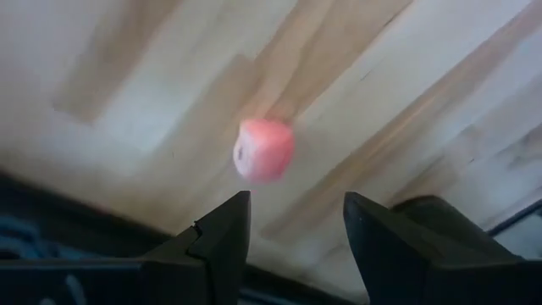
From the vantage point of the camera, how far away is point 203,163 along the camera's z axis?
158mm

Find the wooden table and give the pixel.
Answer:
[406,110]

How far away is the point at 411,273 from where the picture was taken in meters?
0.06

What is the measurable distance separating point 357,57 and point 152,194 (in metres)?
0.14

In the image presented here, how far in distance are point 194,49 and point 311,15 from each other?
56mm

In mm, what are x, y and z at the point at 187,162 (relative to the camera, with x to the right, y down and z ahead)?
(-48, 4, 154)

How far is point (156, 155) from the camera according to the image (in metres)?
0.15

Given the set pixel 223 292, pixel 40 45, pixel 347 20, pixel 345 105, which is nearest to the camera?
pixel 223 292

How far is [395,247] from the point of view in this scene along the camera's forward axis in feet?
0.23

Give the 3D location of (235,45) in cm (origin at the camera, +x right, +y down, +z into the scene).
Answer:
(-1.8, -5.1, 12.9)

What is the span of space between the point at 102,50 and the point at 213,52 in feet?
0.15

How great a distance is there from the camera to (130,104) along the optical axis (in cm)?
12.8

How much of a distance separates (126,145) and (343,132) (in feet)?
0.39

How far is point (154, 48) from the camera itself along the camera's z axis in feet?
0.39

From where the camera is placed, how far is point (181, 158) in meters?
0.15

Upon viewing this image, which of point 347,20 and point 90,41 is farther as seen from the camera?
point 347,20

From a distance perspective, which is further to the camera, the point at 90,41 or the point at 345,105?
the point at 345,105

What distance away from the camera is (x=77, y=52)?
0.365ft
